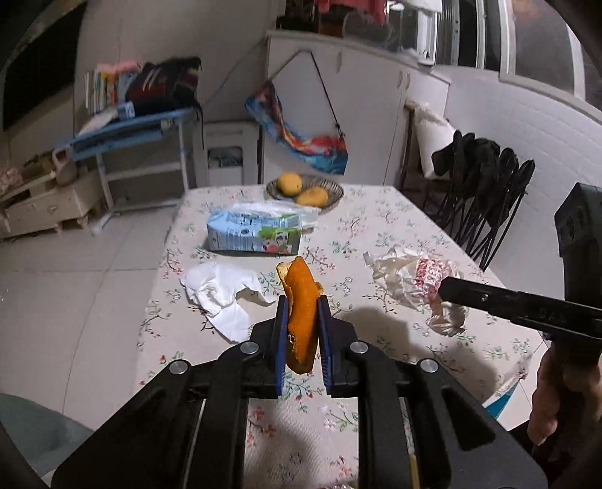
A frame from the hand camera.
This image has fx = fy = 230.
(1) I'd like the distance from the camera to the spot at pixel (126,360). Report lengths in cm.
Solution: About 50 centimetres.
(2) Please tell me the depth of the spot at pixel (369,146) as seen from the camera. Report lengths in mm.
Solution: About 1259 millimetres.
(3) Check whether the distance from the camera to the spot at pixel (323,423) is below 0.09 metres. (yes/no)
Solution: No.
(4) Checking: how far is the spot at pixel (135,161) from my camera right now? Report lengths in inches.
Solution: About 44 inches.
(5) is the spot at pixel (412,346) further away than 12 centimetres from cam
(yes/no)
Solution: Yes.
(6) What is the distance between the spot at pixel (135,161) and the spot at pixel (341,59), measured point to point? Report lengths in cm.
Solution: About 134 centimetres.
